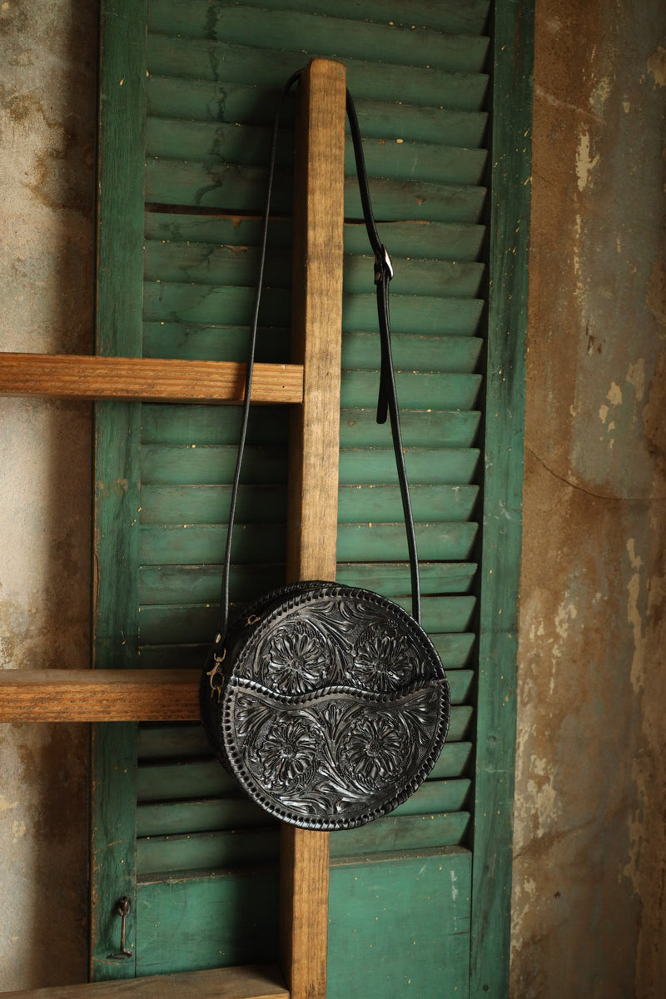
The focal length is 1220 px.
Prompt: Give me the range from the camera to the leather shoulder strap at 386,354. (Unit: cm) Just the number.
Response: 108.9

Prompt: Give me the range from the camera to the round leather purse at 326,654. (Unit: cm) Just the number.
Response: 103.1

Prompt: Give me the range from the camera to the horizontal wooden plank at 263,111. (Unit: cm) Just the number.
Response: 112.4

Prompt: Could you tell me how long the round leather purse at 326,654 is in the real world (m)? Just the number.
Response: 0.613

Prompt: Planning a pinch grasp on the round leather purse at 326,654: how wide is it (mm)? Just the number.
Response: 193

